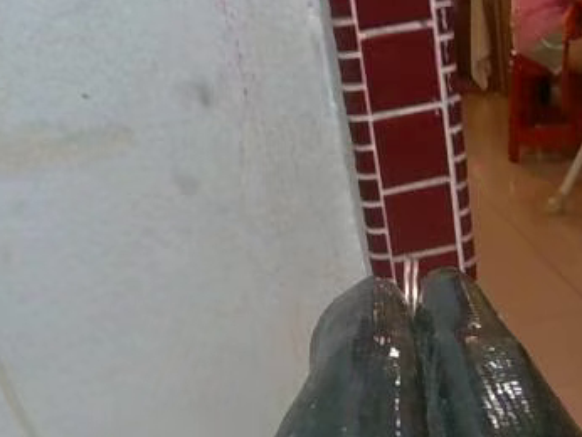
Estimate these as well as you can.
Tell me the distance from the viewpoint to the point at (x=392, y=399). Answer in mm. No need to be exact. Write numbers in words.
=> Sixty-six millimetres.
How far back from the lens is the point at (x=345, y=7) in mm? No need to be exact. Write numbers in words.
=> Four hundred twenty-three millimetres.
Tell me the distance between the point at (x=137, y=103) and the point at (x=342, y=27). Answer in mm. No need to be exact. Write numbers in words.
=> One hundred forty-seven millimetres.
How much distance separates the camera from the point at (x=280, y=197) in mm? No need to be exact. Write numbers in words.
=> Four hundred ninety-one millimetres.
